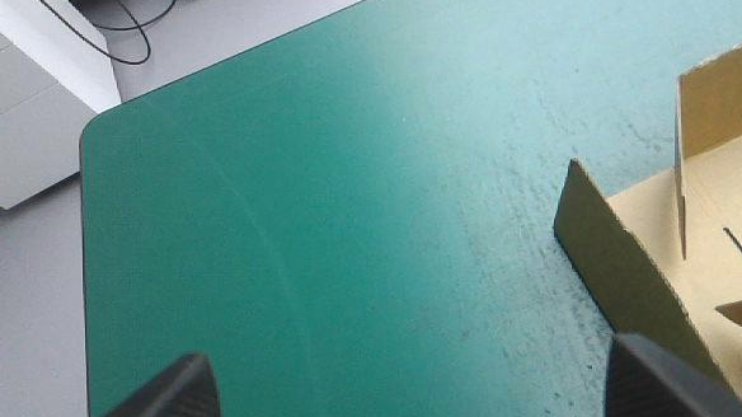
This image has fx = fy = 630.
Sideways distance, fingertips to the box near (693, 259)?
Right: 210 millimeters.
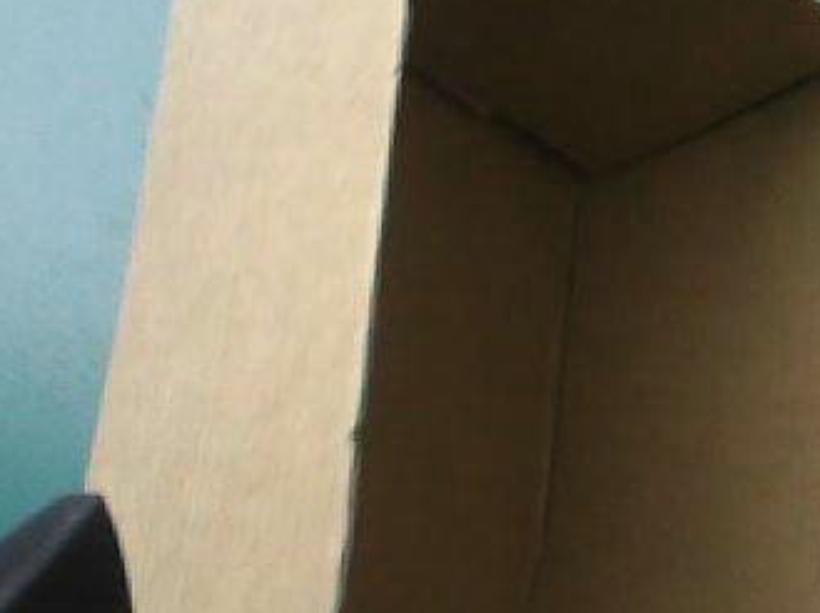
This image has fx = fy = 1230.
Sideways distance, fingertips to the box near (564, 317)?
Right: 24 millimeters.
